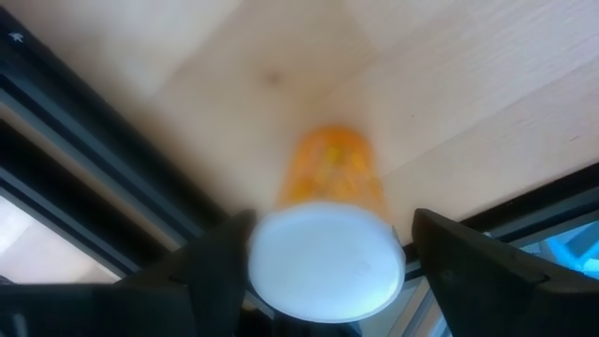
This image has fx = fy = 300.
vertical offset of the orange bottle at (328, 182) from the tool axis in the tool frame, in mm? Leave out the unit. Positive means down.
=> -21
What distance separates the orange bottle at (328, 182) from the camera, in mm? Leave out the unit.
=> 90
